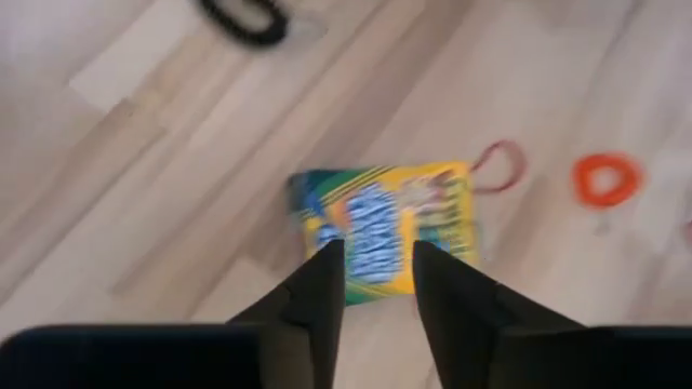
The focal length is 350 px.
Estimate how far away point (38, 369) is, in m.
0.036
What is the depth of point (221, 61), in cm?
19.4
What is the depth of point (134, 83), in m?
0.180
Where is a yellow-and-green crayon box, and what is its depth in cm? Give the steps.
Position in the image: (383, 206)
Endpoints: (305, 240), (473, 222)
Apparent size = √((473 − 305)² + (240 − 222)²) = 169 px
True size ≈ 9.5 cm
Distance = focal length × true size ÷ apparent size = 350 × 9.5 ÷ 169 = 19.7 cm
